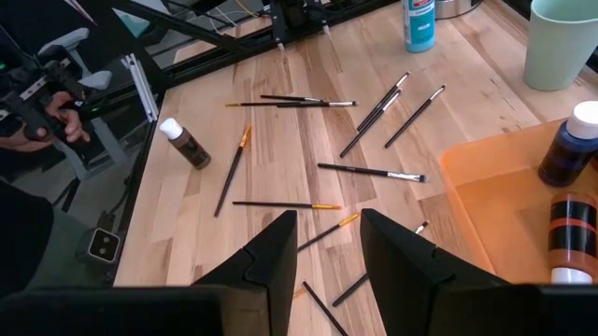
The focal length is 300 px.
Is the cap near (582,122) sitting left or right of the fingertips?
right
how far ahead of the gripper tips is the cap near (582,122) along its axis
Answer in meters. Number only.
0.167
